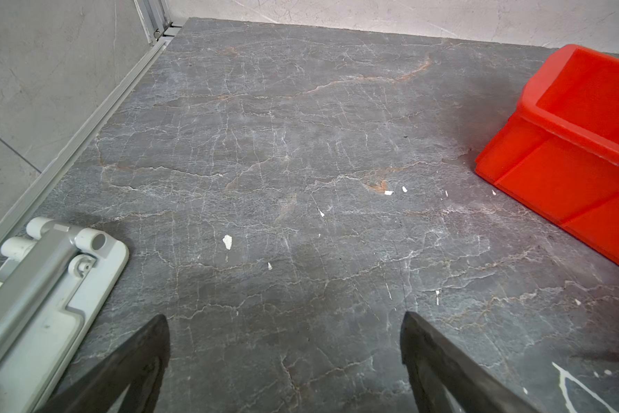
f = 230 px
[request] Is the glossy red bin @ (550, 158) inside 10 centimeters of the manipulator's finger tips?
[A] Yes
[B] No
[reply] [B] No
